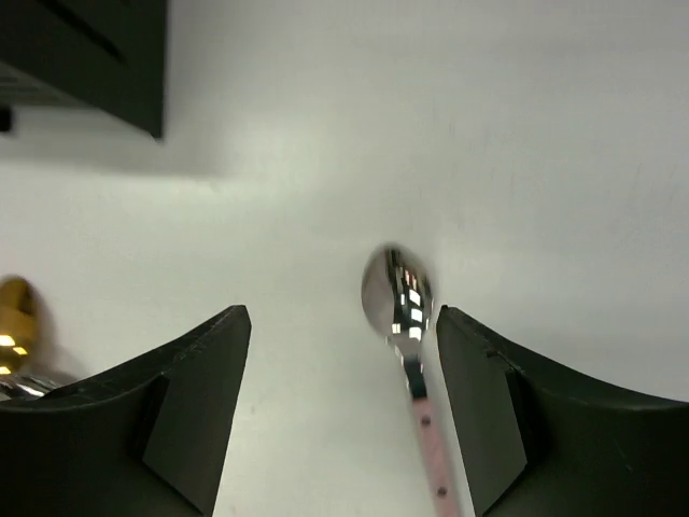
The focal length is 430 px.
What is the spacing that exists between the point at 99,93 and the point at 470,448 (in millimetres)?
216

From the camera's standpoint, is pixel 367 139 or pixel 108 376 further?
pixel 367 139

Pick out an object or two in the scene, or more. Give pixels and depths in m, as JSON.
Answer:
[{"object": "pink-handled spoon", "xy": [397, 296], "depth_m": 0.238}, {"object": "black caddy", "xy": [81, 54], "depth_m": 0.184}]

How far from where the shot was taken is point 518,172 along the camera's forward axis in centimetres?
25.8

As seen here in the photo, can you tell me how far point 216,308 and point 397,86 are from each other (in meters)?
0.179

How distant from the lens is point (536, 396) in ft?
0.238

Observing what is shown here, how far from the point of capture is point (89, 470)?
6.0 cm

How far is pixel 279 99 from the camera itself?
264 mm

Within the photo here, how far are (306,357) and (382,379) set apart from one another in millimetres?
50

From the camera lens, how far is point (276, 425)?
0.884 feet

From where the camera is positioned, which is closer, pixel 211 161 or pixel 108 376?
pixel 108 376

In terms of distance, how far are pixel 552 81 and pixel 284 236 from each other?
0.189 meters

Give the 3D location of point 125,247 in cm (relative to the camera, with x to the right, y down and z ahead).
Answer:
(-13.9, -0.6, 27.1)

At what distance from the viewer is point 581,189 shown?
0.256 metres

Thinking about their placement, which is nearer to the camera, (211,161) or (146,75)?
(146,75)

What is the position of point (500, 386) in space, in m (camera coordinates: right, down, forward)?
(0.034, 0.027, 0.089)

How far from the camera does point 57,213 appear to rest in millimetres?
273

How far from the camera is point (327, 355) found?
267 mm
